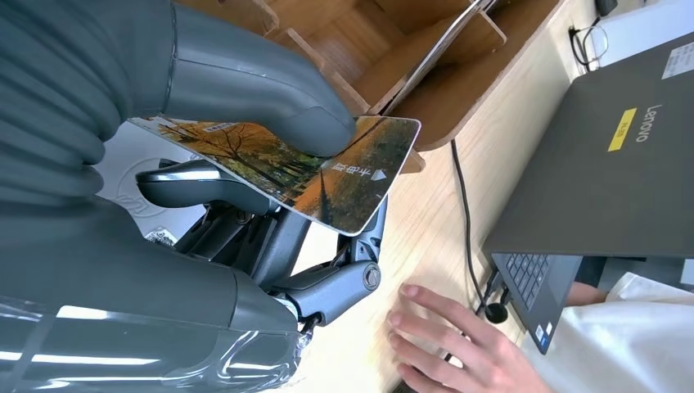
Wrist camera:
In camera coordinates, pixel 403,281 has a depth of 14 inches.
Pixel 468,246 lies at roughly 17 inches from the camera.
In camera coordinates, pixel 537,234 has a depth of 15 inches.
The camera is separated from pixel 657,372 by 25 inches.
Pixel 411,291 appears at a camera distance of 13 inches.
